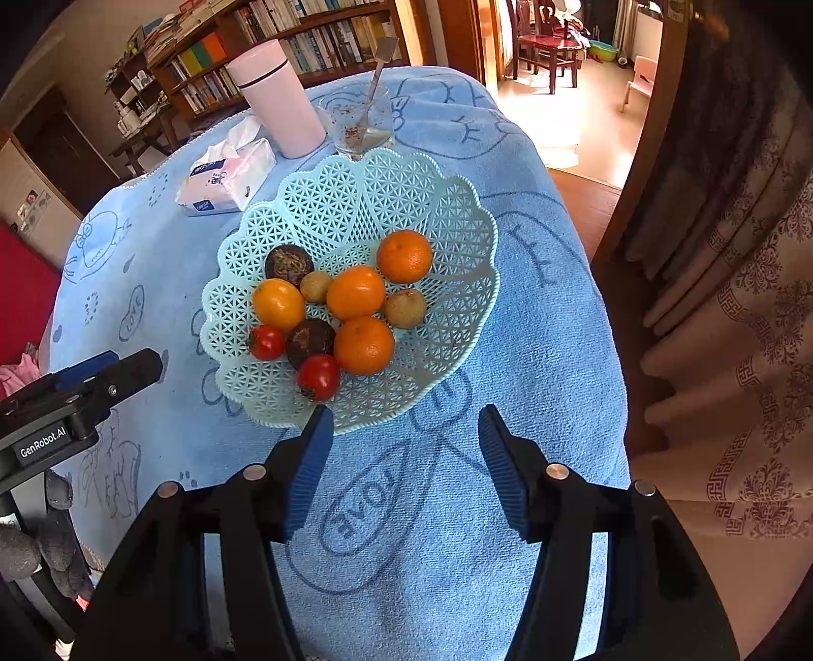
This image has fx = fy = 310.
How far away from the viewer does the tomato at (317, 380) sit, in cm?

About 17.9 cm.

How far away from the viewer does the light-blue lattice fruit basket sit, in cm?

About 25.2 cm.

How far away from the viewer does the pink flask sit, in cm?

About 22.9 cm.

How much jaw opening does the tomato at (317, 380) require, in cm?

About 2.6 cm.

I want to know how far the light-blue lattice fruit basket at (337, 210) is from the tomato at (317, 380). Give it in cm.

About 15.3 cm.

